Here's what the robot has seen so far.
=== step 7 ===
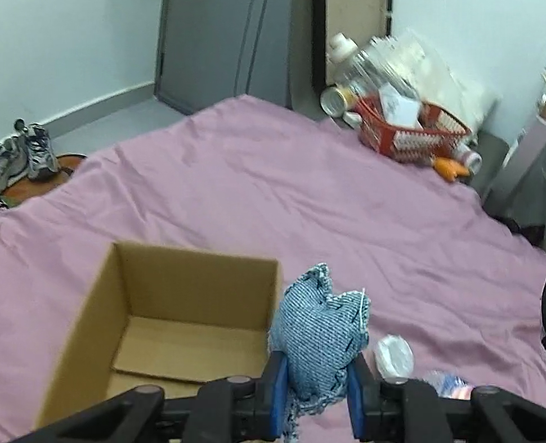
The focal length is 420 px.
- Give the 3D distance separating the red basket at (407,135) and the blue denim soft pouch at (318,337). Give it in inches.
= 25.5
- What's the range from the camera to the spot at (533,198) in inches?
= 38.6
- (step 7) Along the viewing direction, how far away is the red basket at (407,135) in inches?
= 28.0
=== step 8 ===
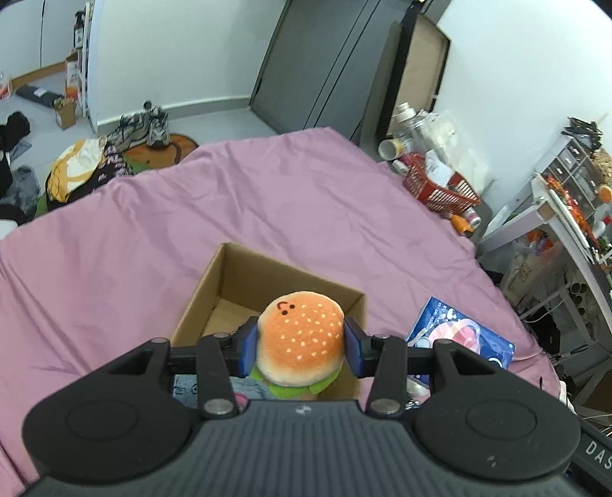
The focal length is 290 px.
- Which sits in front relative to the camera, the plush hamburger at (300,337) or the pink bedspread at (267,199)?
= plush hamburger
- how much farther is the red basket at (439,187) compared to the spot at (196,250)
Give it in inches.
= 9.1
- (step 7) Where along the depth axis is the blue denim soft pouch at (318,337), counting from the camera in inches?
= 5.3
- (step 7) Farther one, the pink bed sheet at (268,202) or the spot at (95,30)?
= spot at (95,30)
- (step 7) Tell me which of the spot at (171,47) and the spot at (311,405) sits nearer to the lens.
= spot at (311,405)
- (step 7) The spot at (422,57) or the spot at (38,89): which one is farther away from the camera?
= spot at (38,89)
